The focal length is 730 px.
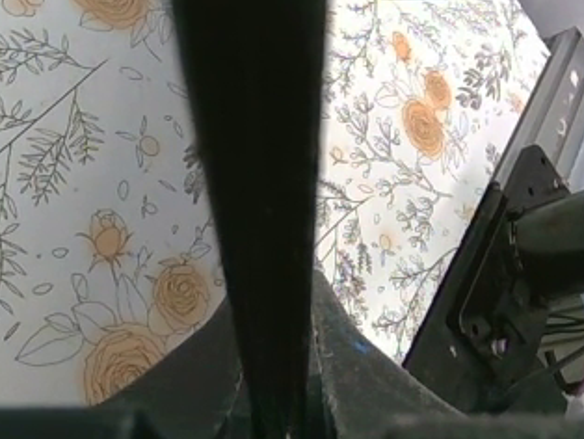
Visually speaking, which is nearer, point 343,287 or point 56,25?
point 56,25

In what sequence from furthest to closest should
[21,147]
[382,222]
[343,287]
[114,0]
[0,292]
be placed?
1. [382,222]
2. [343,287]
3. [114,0]
4. [21,147]
5. [0,292]

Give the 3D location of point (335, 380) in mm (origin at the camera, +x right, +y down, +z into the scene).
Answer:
(5, 20, 91)

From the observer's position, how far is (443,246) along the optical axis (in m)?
0.435

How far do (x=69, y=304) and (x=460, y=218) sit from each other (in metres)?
0.269

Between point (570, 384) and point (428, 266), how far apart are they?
15.0 centimetres

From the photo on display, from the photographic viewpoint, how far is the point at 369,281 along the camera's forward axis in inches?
14.97

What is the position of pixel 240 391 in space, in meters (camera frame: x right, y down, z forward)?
(-0.006, 0.021, 0.091)

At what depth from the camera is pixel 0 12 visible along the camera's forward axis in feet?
0.922

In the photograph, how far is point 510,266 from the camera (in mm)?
462

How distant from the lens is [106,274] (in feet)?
0.916

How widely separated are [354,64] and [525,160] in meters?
0.168

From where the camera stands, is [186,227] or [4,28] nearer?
[4,28]

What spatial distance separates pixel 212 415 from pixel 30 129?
22.2cm

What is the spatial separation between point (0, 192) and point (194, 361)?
0.188m

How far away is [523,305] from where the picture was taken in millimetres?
465

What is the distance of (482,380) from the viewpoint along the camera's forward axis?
0.423 m

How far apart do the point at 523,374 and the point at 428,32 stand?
23.4 cm

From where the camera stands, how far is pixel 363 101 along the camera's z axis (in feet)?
1.394

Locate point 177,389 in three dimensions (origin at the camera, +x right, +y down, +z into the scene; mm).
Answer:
(-14, 20, 88)

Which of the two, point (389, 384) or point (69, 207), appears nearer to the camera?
point (389, 384)

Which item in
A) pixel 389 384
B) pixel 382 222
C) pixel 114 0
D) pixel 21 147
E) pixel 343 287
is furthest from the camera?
pixel 382 222

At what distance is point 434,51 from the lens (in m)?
0.496
